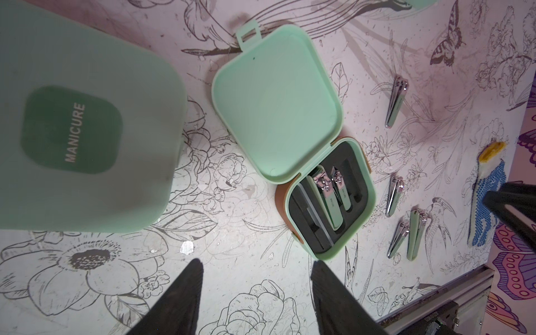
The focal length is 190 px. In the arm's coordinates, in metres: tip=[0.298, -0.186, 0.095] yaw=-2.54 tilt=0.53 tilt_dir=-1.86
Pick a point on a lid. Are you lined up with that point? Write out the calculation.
Lid: pixel (276, 101)
Going straight down, the gripper lands at: (220, 211)
Offset right in the picture ≈ 0.054 m
Offset up in the picture ≈ 0.093 m
Picture right, in the arm's axes = (cos(yaw), sin(yaw)) = (cos(-2.54), sin(-2.54)) = (-0.824, -0.566)
Picture up, in the arm's axes = (-sin(yaw), cos(yaw)) = (0.566, -0.824)
Move = offset right × picture right + offset up × picture up = 0.054 × (-0.824, -0.566) + 0.093 × (0.566, -0.824) = (0.008, -0.107) m
Goal = tip + move = (0.298, -0.186) + (0.008, -0.107) = (0.306, -0.293) m
Distance to move = √(0.008² + (-0.107)²) = 0.107 m
Lined up (within 0.02 m)? 0.107 ≥ 0.02, so no
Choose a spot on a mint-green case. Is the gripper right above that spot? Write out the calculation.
Mint-green case: pixel (93, 101)
Going straight down, the gripper lands at: (220, 211)
Offset right in the picture ≈ -0.073 m
Offset up in the picture ≈ 0.082 m
Picture right, in the arm's axes = (cos(yaw), sin(yaw)) = (cos(-2.54), sin(-2.54)) = (-0.824, -0.566)
Picture up, in the arm's axes = (-sin(yaw), cos(yaw)) = (0.566, -0.824)
Move = offset right × picture right + offset up × picture up = -0.073 × (-0.824, -0.566) + 0.082 × (0.566, -0.824) = (0.107, -0.026) m
Goal = tip + move = (0.298, -0.186) + (0.107, -0.026) = (0.405, -0.212) m
Distance to move = √(0.107² + (-0.026)²) = 0.110 m
Lined up (within 0.02 m)? 0.110 ≥ 0.02, so no
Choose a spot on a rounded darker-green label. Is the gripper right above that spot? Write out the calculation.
Rounded darker-green label: pixel (73, 123)
Going straight down, the gripper lands at: (220, 211)
Offset right in the picture ≈ -0.084 m
Offset up in the picture ≈ 0.071 m
Picture right, in the arm's axes = (cos(yaw), sin(yaw)) = (cos(-2.54), sin(-2.54)) = (-0.824, -0.566)
Picture up, in the arm's axes = (-sin(yaw), cos(yaw)) = (0.566, -0.824)
Move = offset right × picture right + offset up × picture up = -0.084 × (-0.824, -0.566) + 0.071 × (0.566, -0.824) = (0.109, -0.011) m
Goal = tip + move = (0.298, -0.186) + (0.109, -0.011) = (0.407, -0.197) m
Distance to move = √(0.109² + (-0.011)²) = 0.110 m
Lined up (within 0.02 m)? 0.110 ≥ 0.02, so no
